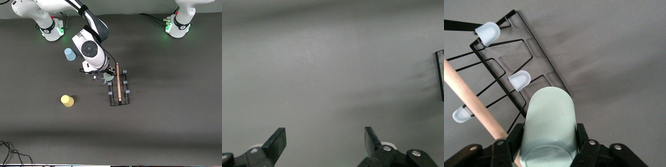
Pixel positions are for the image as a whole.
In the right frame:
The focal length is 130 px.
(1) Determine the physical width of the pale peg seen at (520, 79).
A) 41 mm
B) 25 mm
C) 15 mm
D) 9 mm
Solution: B)
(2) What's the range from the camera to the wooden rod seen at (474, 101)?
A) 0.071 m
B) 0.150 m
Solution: B)
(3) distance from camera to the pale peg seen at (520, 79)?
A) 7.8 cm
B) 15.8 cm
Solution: B)
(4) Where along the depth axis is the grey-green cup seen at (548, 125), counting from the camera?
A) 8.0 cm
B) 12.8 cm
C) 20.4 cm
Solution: B)
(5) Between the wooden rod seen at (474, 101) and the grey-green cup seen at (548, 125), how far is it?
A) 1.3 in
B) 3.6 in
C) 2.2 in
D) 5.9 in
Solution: B)
